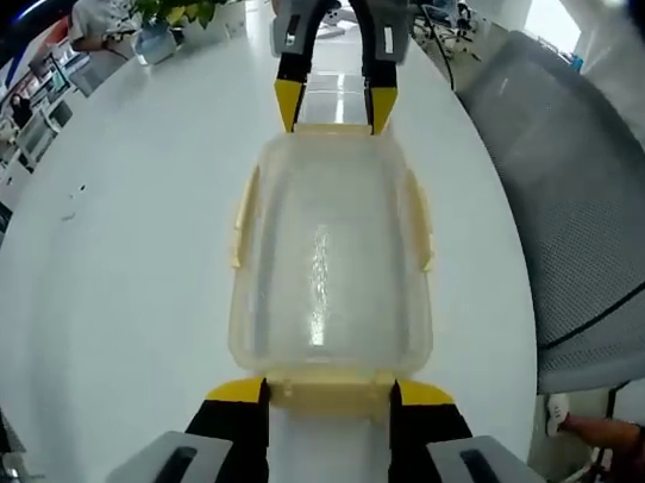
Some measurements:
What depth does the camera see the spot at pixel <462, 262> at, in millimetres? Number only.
189
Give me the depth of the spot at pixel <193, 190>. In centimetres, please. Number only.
23.1
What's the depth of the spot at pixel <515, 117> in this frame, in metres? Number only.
0.240
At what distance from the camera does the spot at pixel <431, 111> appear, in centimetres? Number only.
28.9
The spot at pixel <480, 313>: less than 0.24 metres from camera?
Yes
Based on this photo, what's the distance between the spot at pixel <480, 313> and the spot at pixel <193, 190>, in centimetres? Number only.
28.8
